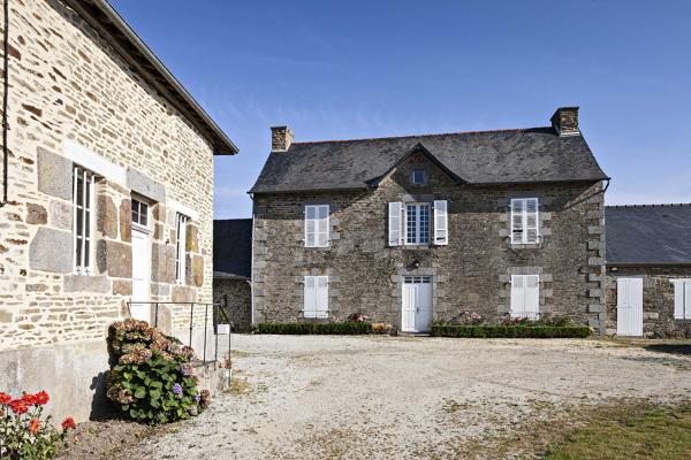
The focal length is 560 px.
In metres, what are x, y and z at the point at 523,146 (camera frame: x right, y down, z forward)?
(6.05, -2.84, 19.19)

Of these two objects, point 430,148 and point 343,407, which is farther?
point 430,148

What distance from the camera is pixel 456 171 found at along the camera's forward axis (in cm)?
1866

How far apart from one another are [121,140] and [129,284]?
71.8 inches

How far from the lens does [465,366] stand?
1059 centimetres

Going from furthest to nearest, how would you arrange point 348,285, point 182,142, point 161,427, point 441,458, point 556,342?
point 348,285, point 556,342, point 182,142, point 161,427, point 441,458

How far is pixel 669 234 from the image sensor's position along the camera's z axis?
1864 cm

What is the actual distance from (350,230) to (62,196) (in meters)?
13.3

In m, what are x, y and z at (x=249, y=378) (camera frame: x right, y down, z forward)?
(-1.55, 2.41, 9.10)

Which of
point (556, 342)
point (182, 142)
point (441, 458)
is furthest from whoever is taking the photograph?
point (556, 342)

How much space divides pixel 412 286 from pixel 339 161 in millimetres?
5285

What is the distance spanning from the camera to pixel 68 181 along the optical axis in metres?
5.84

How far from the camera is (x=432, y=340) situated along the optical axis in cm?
1577

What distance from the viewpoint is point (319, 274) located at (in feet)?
61.2

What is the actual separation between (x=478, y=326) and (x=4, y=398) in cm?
1477

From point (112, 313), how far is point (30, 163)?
2194mm

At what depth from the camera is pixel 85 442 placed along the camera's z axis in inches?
210

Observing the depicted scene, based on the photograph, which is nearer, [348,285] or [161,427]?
[161,427]

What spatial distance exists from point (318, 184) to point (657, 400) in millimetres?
13204

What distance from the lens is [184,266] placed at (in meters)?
9.42

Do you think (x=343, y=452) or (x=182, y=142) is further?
(x=182, y=142)

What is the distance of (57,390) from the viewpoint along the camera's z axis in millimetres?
5574

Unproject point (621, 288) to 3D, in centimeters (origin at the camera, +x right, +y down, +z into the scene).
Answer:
(856, 180, 1750)
